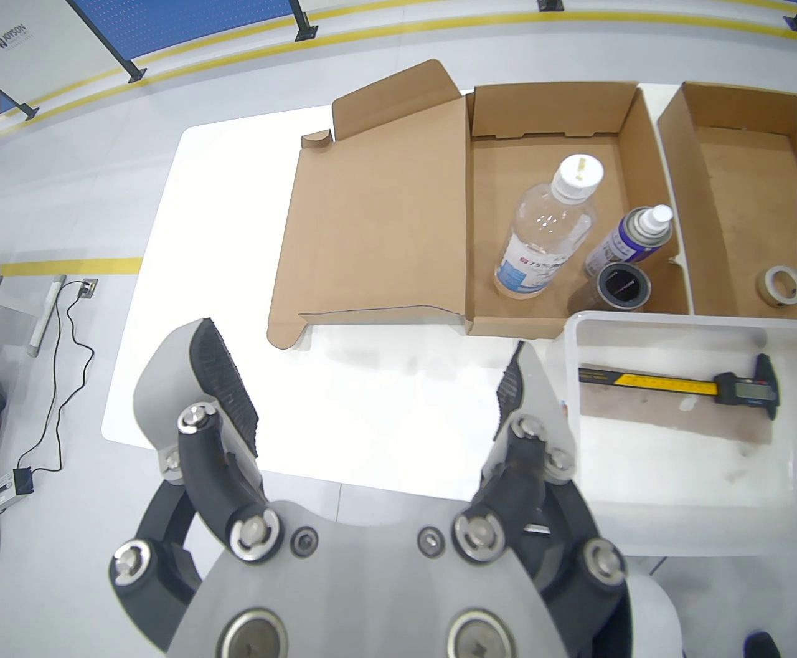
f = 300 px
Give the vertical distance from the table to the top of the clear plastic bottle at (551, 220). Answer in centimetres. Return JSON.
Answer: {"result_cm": 18.4}
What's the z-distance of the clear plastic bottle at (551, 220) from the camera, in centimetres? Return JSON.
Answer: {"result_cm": 23.6}
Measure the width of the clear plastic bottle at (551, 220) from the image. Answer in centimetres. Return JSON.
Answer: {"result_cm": 6.0}
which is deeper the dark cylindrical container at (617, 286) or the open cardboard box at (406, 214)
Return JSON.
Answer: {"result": "open cardboard box"}
